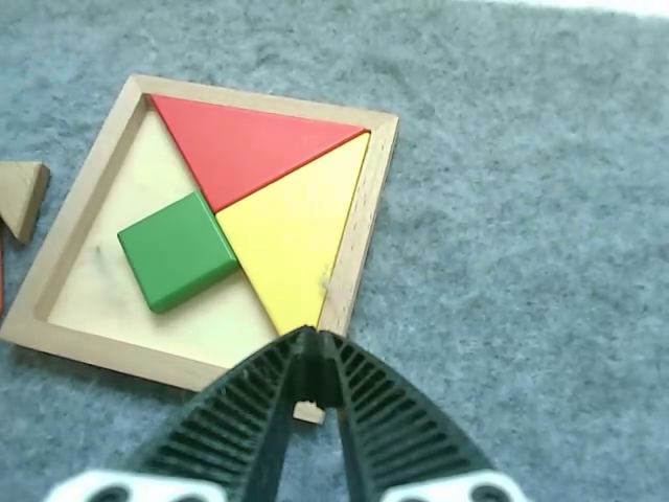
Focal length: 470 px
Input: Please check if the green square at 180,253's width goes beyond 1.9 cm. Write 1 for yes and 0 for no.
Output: 1
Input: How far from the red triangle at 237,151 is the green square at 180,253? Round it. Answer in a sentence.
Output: The distance from the green square at 180,253 to the red triangle at 237,151 is 5 cm.
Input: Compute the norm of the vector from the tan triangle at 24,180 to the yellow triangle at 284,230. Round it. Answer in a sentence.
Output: The distance of the tan triangle at 24,180 from the yellow triangle at 284,230 is about 11 cm.
